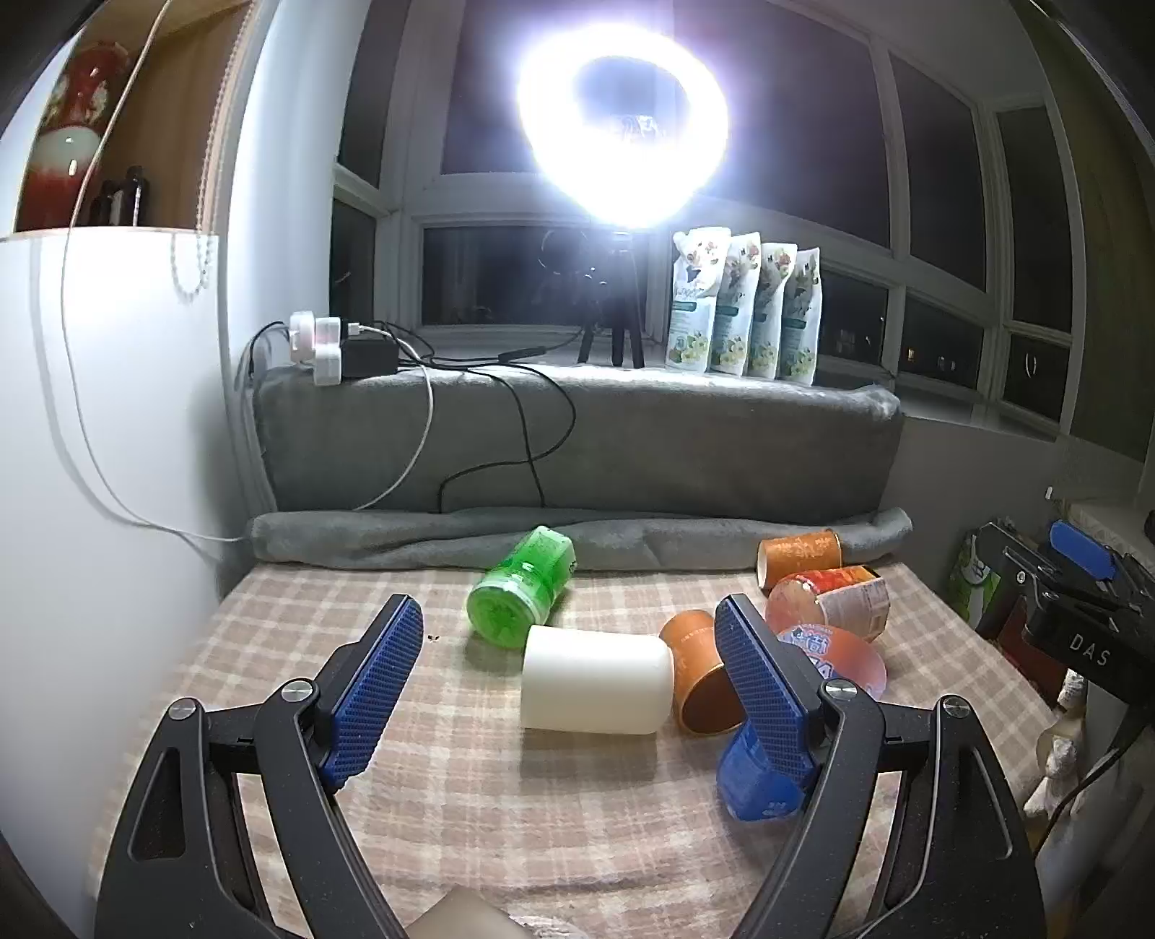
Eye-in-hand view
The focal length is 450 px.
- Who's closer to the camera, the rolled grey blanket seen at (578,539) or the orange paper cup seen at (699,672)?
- The orange paper cup.
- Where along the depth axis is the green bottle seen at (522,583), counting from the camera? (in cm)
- 34.9 centimeters.
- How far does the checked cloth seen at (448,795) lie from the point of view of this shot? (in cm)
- 22.1 centimeters.
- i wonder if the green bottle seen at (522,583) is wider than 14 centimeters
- No.
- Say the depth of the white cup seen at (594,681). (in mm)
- 255 millimeters.
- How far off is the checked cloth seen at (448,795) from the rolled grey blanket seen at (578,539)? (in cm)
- 29.0 centimeters.
